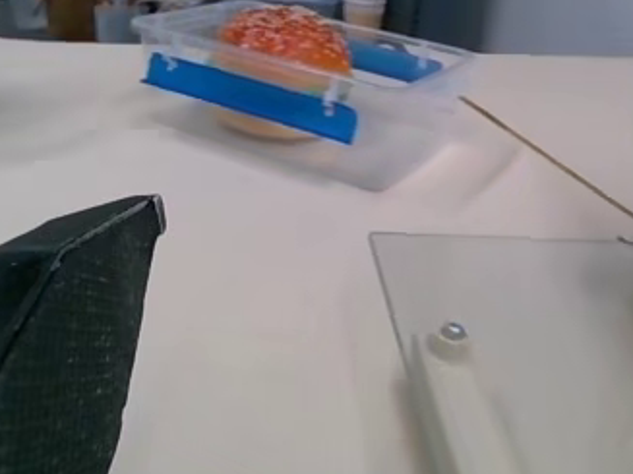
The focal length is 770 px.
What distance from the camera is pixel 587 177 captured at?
1.604 ft

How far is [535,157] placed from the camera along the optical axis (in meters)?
0.518

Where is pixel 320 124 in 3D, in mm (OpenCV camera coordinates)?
(3, -61, 411)

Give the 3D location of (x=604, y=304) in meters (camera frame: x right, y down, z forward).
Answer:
(0.133, 0.031, 0.345)

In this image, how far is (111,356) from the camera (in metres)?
0.089

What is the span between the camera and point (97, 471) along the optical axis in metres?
0.084

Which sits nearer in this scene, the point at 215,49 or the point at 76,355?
the point at 76,355

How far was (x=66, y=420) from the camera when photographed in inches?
3.03

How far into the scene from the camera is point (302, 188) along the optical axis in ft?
1.457

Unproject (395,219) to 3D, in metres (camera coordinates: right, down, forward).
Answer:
(0.044, -0.010, 0.419)

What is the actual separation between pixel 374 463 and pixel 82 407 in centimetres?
18.6

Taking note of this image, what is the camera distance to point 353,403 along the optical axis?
0.916 feet

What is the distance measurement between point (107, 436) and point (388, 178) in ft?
1.272

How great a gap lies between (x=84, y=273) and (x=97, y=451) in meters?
0.019

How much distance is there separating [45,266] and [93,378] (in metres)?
0.015

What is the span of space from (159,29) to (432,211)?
193 millimetres

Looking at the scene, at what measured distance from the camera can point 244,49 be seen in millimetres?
427

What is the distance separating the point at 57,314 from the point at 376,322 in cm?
25.7

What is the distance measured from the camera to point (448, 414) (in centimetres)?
24.3
